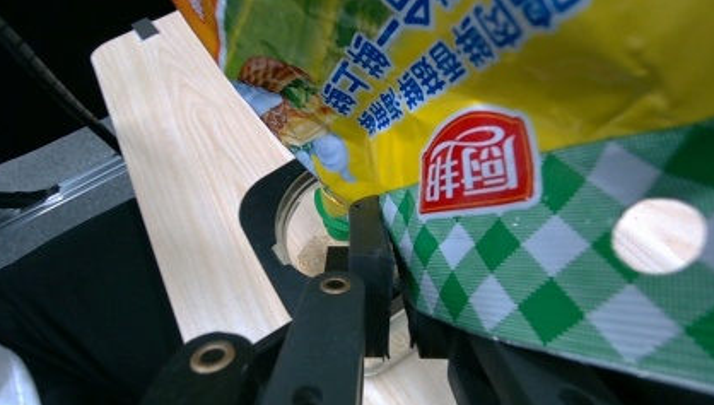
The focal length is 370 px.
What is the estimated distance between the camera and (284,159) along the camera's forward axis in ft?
0.891

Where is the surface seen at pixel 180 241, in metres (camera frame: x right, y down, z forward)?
(-0.117, 0.026, 0.245)

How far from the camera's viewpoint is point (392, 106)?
0.088 meters

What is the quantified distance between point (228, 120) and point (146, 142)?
72 mm

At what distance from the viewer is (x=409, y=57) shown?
0.248 ft

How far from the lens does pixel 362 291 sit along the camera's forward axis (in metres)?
0.070

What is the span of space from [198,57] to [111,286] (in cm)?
23.3

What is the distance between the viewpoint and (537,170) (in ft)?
0.207

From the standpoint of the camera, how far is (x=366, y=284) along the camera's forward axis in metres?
0.076

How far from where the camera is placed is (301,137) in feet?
0.391

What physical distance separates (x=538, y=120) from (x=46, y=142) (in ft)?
5.322

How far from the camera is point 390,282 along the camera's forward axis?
0.076 metres

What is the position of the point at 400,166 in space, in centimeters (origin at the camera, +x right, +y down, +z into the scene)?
(1.0, -0.8, 8.4)

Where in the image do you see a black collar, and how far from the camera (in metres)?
[269, 229], 0.137 metres

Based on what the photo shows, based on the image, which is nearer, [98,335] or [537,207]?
[537,207]

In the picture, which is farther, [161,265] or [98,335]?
[98,335]

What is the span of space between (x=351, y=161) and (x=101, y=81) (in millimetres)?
394
